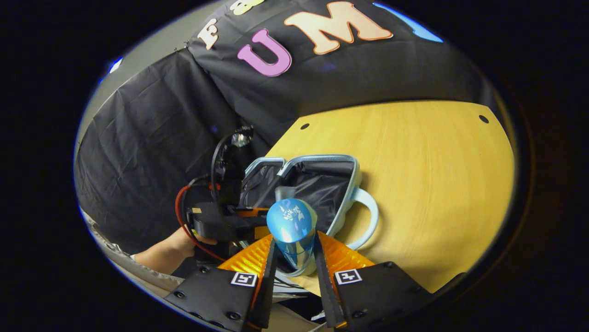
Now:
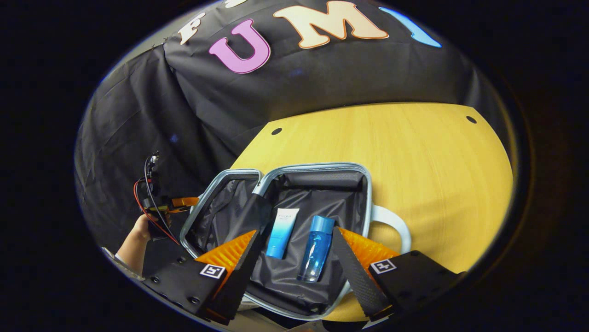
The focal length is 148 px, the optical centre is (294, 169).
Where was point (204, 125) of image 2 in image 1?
[243, 120]
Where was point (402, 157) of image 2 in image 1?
[402, 152]
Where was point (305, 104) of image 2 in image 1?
[328, 103]
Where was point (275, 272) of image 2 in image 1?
hidden
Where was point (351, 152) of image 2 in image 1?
[359, 146]
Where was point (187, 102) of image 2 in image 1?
[225, 100]
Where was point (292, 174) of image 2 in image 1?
[307, 162]
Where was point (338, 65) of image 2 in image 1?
[353, 66]
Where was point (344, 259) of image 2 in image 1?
on the gripper
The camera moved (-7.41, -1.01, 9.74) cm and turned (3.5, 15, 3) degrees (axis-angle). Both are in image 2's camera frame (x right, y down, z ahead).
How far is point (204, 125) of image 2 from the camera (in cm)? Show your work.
In image 1: (243, 120)
Lens distortion: too large to triangulate
Depth by eye ≈ 75.3 cm
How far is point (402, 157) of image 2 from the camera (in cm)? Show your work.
In image 1: (402, 152)
Lens distortion: too large to triangulate
Depth by eye ≈ 30.9 cm
